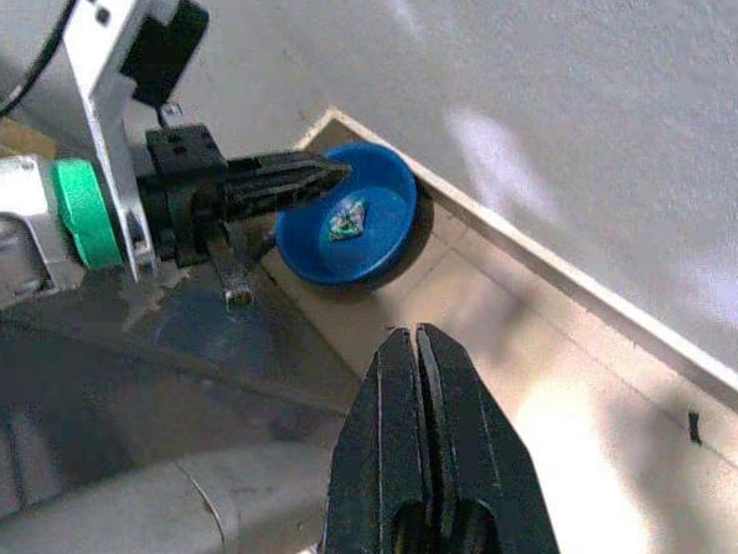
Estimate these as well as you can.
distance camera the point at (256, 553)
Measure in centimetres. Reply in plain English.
Somewhere near 33.6 cm.
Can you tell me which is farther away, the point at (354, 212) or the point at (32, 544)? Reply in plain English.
The point at (354, 212), by depth.
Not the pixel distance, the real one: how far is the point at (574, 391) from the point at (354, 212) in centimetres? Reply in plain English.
Estimated: 52.1 cm.
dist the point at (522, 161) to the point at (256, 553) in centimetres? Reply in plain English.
Looks like 44.7 cm.
